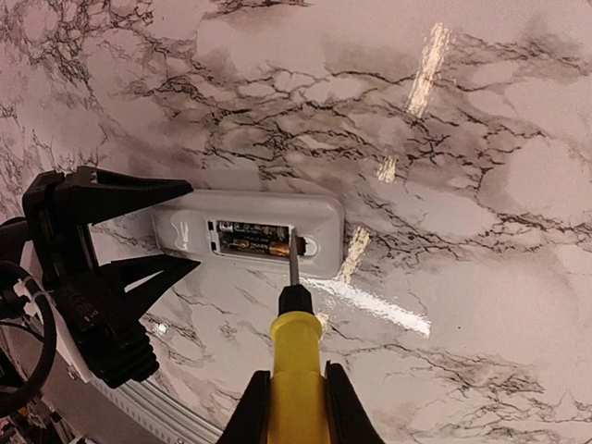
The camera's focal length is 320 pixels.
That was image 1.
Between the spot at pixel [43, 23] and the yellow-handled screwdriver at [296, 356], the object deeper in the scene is the spot at pixel [43, 23].
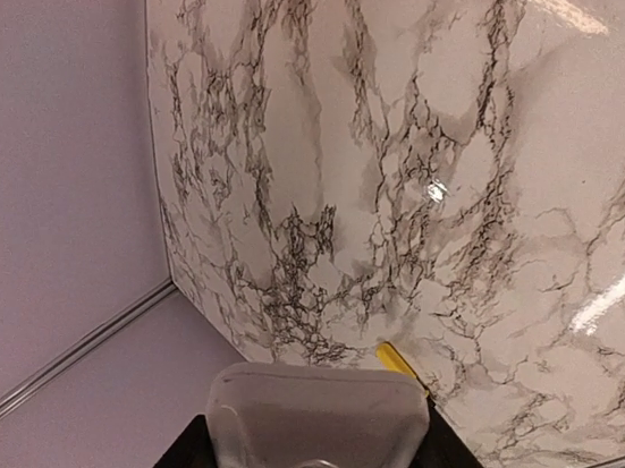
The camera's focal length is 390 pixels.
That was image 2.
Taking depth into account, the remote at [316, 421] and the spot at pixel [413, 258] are 0.264 m apart.
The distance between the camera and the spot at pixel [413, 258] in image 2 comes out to 0.323 m.
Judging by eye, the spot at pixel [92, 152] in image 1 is 0.248 m from the camera.
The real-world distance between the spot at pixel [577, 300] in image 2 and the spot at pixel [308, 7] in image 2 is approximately 0.287 m.
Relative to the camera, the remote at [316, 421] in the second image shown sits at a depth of 0.073 m.
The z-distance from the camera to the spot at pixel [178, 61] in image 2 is 0.400 m.
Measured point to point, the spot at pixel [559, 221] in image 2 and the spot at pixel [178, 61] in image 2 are 0.407 m apart.
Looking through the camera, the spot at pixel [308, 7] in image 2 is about 0.257 m away.
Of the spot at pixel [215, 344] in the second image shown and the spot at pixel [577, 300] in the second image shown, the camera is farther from the spot at pixel [215, 344] in the second image shown.
